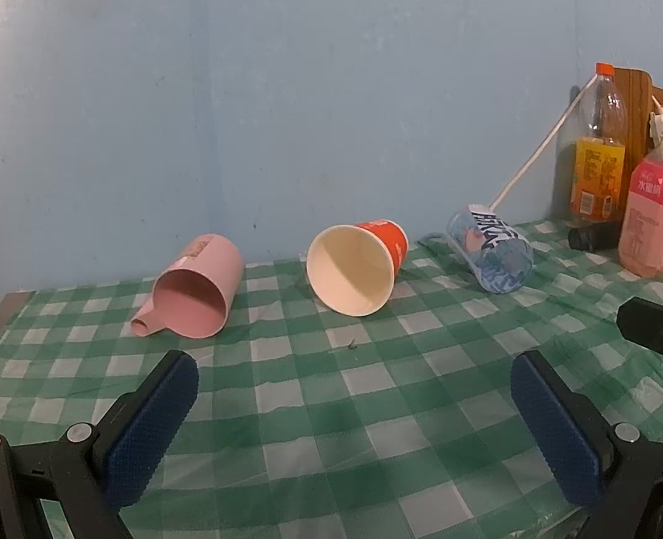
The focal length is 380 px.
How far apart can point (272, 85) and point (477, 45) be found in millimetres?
280

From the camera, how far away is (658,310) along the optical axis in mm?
104

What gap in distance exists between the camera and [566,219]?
0.54 m

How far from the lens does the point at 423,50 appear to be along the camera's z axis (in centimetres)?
40.1

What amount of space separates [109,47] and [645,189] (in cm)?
67.0

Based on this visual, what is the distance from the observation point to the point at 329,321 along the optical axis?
0.36 m

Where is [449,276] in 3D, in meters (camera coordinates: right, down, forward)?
(0.136, 0.009, 0.418)

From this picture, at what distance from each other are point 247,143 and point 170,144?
0.10 m

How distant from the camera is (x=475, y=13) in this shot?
0.39m

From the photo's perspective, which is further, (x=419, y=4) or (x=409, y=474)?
(x=419, y=4)

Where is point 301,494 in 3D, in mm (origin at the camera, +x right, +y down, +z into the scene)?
(-20, 135, 194)

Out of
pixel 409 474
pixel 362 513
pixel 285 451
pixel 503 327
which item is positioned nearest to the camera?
pixel 362 513

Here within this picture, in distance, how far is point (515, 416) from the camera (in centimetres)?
22.9

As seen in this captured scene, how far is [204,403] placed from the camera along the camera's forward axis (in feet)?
0.86

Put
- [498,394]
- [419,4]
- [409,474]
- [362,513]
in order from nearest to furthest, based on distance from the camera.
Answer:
[362,513]
[409,474]
[498,394]
[419,4]

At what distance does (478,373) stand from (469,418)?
0.162ft

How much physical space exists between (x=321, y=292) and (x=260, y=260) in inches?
5.46

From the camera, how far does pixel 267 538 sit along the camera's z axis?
167mm

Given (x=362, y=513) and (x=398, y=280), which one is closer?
(x=362, y=513)

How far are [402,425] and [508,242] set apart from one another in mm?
214

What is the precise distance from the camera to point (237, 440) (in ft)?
0.76

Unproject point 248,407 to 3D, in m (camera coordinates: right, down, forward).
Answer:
(-0.062, 0.103, 0.260)

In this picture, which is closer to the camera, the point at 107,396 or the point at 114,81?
the point at 107,396
